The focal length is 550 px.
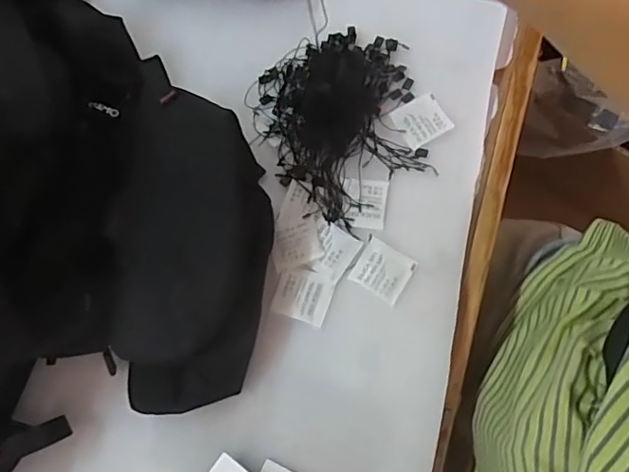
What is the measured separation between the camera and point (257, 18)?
1.649 ft

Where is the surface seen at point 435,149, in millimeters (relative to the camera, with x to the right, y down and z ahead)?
(100, -72, 452)

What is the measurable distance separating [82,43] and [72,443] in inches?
11.90

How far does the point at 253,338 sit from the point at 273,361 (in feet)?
0.07

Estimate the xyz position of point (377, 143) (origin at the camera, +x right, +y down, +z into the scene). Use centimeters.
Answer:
(5.2, -7.7, 45.4)

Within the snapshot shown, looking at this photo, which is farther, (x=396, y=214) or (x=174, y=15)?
(x=174, y=15)

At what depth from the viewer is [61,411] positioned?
1.382ft

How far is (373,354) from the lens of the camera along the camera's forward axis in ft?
1.35

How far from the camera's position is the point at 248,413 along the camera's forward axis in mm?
410

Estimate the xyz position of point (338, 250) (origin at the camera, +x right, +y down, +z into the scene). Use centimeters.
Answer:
(1.9, 1.2, 43.1)

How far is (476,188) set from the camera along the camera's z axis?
0.45 m

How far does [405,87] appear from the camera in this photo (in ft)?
1.54

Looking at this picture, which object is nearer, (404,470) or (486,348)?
(404,470)

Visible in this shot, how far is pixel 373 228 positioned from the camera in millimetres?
436

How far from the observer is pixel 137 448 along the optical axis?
0.41 meters

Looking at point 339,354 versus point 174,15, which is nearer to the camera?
point 339,354

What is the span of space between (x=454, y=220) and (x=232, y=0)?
285 millimetres

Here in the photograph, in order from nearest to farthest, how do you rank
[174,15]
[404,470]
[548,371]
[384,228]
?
[548,371] → [404,470] → [384,228] → [174,15]

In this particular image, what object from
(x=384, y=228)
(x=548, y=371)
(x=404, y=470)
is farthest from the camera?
(x=384, y=228)

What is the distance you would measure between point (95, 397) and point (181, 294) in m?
0.10

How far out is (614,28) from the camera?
0.864 feet

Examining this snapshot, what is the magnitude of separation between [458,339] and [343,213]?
13.3 cm
